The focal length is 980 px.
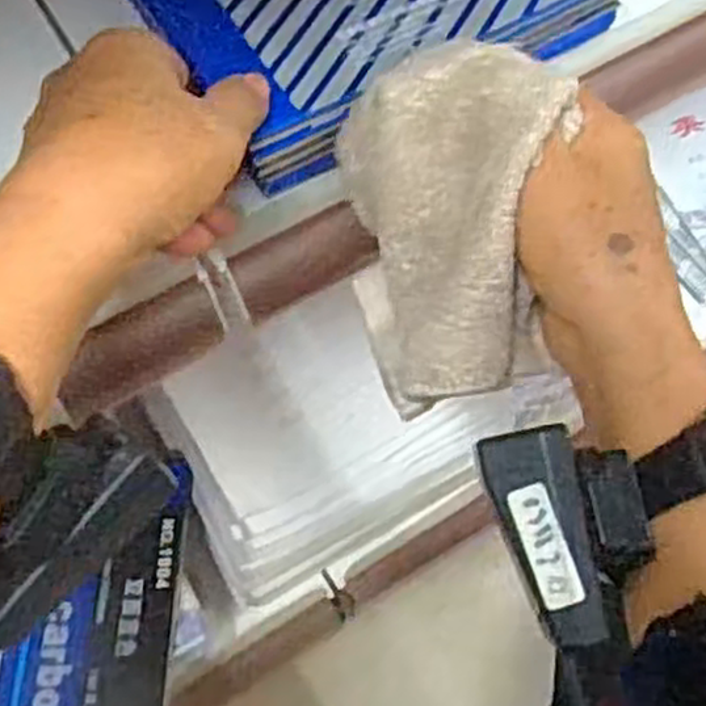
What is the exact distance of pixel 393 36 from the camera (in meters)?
0.405

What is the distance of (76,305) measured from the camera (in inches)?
11.11

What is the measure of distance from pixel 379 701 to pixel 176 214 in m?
0.577

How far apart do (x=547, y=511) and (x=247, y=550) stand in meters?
0.305

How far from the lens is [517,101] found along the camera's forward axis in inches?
13.44

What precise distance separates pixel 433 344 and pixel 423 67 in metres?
0.106

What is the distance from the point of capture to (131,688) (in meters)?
0.562

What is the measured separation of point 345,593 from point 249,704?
7.61 inches

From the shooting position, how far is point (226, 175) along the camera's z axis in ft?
1.107

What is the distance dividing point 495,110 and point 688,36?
0.186 metres

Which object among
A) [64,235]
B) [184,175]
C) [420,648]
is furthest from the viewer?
[420,648]

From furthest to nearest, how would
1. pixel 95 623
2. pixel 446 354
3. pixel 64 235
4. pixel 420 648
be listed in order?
1. pixel 420 648
2. pixel 95 623
3. pixel 446 354
4. pixel 64 235

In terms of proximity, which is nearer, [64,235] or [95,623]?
[64,235]

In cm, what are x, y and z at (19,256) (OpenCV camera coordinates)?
(-9.1, -2.7, 27.3)

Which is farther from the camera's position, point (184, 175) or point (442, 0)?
point (442, 0)

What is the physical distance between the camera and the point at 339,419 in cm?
60.3

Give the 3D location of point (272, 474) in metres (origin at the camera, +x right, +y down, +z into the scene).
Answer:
(-0.048, 0.072, 0.595)

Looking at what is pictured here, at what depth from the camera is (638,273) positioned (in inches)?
12.61

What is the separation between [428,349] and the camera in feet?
1.186

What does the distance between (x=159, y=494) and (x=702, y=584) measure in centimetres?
37.3

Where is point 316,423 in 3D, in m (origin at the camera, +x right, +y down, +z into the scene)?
(-0.022, 0.042, 0.606)

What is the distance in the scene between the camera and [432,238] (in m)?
0.371

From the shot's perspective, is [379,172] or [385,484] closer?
[379,172]
